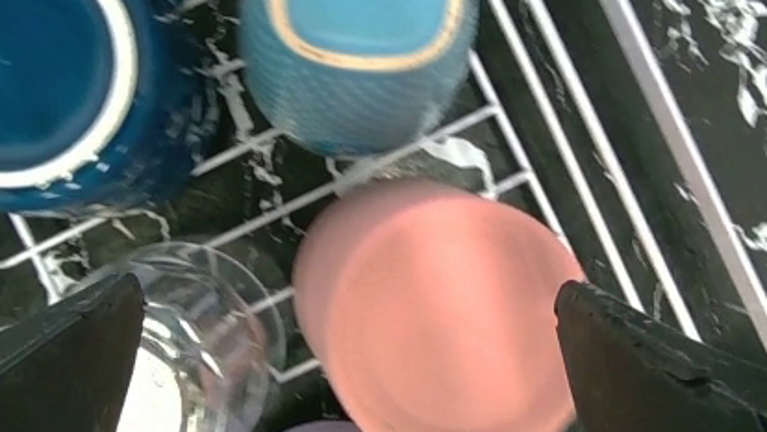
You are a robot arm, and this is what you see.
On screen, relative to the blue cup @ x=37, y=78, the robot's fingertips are lower.
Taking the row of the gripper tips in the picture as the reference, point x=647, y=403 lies below it.
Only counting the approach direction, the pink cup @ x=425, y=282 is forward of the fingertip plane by 0.6 cm.
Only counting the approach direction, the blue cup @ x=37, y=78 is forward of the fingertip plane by 7.4 cm.
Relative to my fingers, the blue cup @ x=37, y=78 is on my left.
